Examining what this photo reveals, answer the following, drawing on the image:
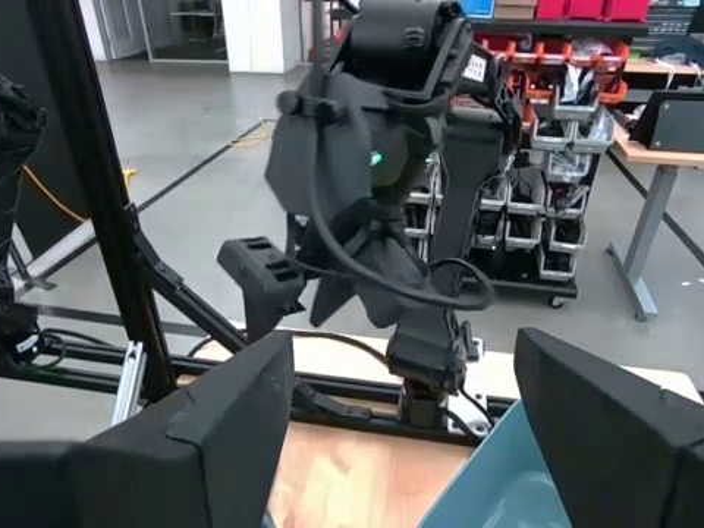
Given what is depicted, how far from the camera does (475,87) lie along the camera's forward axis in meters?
0.421

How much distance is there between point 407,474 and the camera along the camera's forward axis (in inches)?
22.53

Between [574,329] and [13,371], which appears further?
[574,329]

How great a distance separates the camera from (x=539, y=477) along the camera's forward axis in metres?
0.552

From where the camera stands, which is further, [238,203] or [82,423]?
[238,203]

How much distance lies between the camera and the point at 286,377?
9.6cm

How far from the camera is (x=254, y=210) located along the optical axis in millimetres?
3239

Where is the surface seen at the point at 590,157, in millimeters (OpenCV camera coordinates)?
(1009, -450, 1989)

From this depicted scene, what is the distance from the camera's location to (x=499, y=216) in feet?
7.182

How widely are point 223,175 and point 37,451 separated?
3988 millimetres

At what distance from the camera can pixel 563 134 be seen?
1955 millimetres

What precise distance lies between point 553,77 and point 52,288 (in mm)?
2666

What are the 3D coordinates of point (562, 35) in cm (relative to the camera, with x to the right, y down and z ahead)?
(83.0, -90.0, 185.4)

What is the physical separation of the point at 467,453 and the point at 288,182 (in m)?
0.465

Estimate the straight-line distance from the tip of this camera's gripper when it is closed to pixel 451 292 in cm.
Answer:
43.8

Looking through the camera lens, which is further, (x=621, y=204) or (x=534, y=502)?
(x=621, y=204)

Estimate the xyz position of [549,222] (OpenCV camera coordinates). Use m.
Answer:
(0.913, -0.194, 2.181)

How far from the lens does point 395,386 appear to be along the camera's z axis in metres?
0.666

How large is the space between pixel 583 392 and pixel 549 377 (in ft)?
0.035

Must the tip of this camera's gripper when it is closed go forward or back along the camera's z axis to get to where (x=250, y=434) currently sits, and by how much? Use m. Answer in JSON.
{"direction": "back", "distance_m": 0.033}

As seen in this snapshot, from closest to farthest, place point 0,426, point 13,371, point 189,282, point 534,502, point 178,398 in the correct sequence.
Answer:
point 178,398, point 534,502, point 13,371, point 0,426, point 189,282

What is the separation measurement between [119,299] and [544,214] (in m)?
1.943

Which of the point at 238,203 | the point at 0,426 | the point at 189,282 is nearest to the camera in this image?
the point at 0,426

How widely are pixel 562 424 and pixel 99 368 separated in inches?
31.45

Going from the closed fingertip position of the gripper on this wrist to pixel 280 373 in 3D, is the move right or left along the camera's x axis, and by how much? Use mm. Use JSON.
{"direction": "left", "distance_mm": 25}

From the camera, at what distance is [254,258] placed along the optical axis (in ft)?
1.044

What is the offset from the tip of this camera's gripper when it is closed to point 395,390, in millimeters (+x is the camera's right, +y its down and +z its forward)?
(49, 158, 550)
